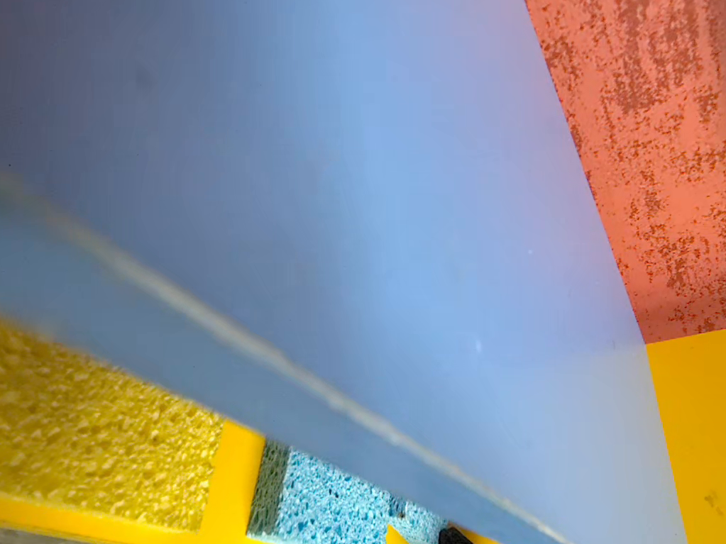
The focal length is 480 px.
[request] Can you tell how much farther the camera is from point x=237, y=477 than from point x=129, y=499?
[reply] Point x=237, y=477 is farther by 49 mm.
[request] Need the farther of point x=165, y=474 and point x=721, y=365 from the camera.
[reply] I think point x=721, y=365.
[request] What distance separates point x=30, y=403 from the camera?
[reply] Roughly 123 mm from the viewpoint.
